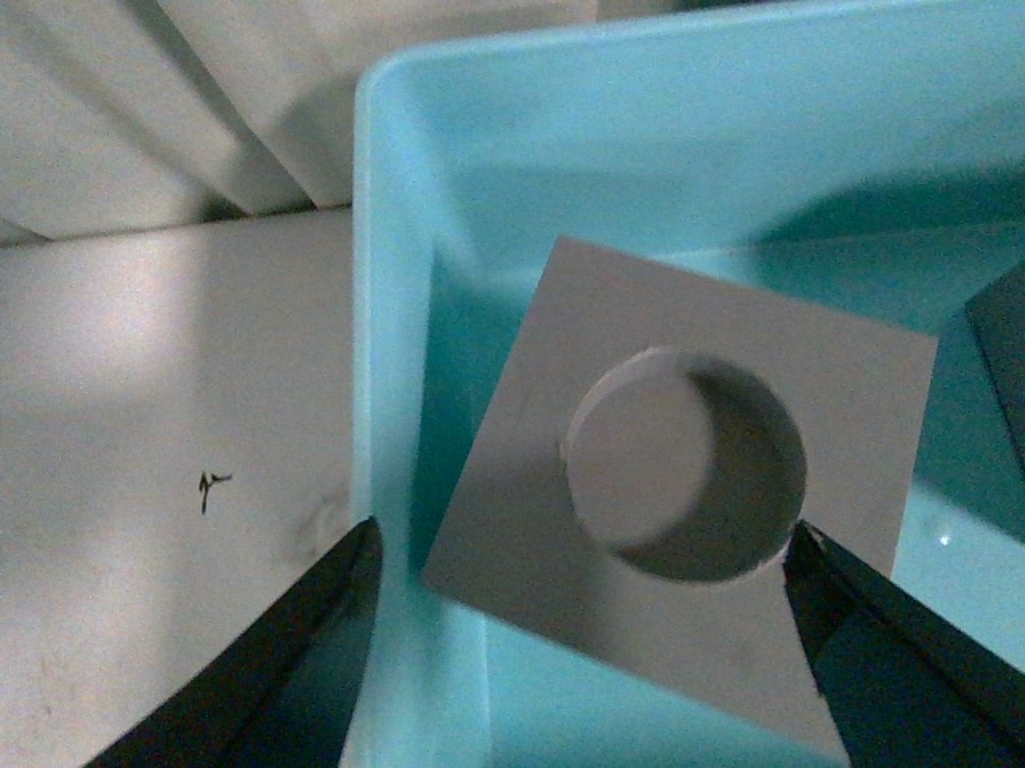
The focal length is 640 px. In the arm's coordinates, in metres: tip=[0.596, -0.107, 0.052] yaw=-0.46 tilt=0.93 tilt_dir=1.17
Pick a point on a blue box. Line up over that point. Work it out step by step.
Blue box: pixel (824, 152)
Going straight down, the gripper lands at: (563, 558)
Offset right in the image ~ 0.080 m
Offset up in the image ~ 0.122 m
Image right, in the arm's axes = (cos(yaw), sin(yaw)) = (cos(-0.46), sin(-0.46)) = (0.896, -0.444)
Image up, in the arm's axes = (-sin(yaw), cos(yaw)) = (0.444, 0.896)
Move = offset right * image right + offset up * image up = 0.080 * (0.896, -0.444) + 0.122 * (0.444, 0.896) = (0.126, 0.074) m
Target = tip + move = (0.596, -0.107) + (0.126, 0.074) = (0.722, -0.033) m
Length of the move = sqrt(0.126**2 + 0.074**2) = 0.146 m
Lined up before moving (within 0.02 m)? 0.146 >= 0.02, so no
